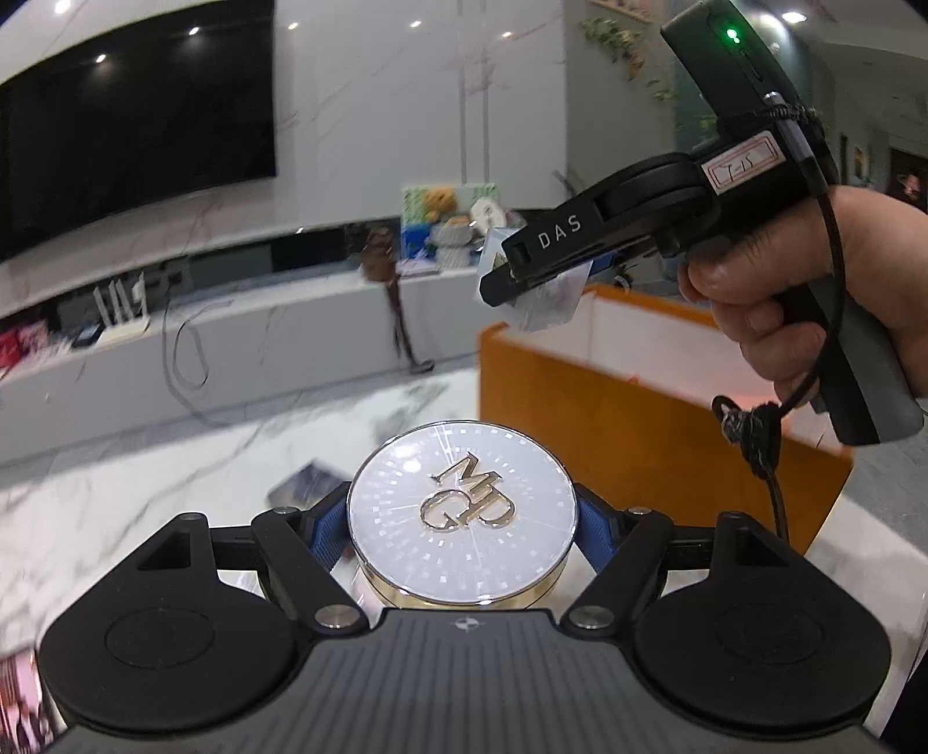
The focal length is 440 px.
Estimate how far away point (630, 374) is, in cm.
49.8
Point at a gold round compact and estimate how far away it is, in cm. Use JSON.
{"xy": [462, 514], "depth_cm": 12.3}
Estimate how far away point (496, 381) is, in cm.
34.9
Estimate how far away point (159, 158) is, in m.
0.951
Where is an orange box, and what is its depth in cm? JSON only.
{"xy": [616, 388], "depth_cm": 27.0}
